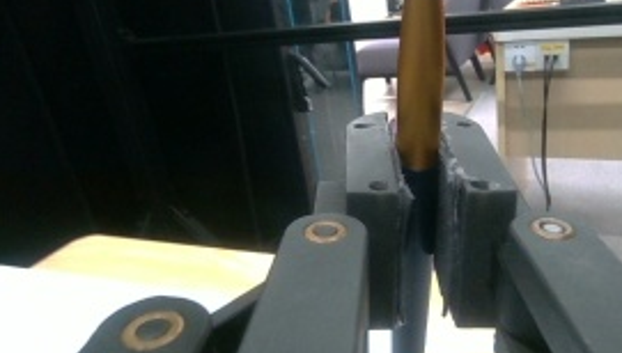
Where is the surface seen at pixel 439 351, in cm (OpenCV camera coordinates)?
(9.0, 12.2, 33.9)

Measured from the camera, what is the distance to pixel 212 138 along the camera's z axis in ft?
4.822

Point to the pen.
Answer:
(416,35)

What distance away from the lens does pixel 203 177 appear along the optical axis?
1.533m

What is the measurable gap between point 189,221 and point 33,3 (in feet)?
2.270

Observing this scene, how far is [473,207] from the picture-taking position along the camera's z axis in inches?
3.04

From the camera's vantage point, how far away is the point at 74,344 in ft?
1.412

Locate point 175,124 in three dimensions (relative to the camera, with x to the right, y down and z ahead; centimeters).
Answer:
(-37.9, -14.8, 148.2)

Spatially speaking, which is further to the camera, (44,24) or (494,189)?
(44,24)

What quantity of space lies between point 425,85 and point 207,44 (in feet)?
4.207

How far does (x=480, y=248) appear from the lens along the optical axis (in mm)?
79

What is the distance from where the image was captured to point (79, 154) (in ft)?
4.787

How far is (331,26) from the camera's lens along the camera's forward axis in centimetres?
113.5

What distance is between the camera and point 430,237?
100 mm

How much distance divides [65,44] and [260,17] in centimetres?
49.9

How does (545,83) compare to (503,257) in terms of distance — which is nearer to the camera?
(503,257)

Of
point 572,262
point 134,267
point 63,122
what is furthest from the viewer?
point 63,122

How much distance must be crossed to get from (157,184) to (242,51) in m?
0.469
